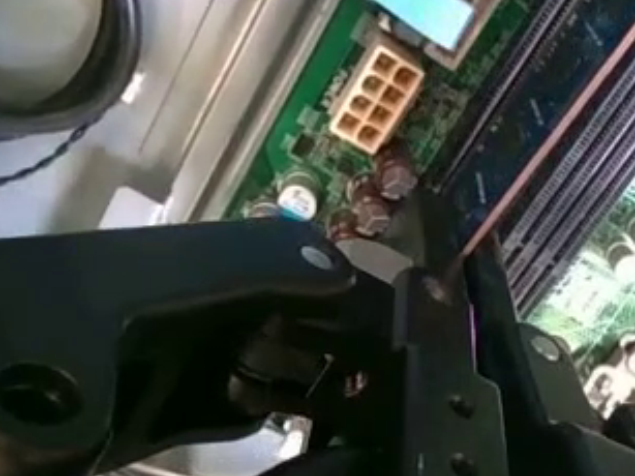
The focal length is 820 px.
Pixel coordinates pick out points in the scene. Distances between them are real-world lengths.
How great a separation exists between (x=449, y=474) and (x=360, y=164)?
9.0cm

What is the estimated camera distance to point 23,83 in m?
0.18

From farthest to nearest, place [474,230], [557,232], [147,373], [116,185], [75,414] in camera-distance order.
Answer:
[116,185]
[557,232]
[474,230]
[147,373]
[75,414]

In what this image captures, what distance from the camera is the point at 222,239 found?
10.4cm

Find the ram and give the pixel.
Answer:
(611, 56)

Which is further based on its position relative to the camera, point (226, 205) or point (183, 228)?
point (226, 205)

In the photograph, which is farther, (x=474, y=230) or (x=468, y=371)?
(x=474, y=230)

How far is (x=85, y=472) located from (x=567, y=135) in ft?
0.38

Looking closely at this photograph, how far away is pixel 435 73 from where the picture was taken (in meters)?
0.15

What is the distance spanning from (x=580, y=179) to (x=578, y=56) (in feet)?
0.09

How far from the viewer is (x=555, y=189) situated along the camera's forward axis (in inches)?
6.29

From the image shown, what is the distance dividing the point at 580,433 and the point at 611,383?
94 mm

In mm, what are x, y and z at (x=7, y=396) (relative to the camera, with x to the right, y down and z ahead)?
(-26, 13, 72)

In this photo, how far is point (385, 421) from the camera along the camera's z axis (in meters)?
0.09

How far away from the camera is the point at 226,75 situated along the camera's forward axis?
0.17m

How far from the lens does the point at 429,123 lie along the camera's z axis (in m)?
0.16

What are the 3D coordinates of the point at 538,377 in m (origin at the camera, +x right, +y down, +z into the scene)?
(0.031, 0.020, 0.113)

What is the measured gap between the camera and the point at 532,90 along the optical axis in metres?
0.15
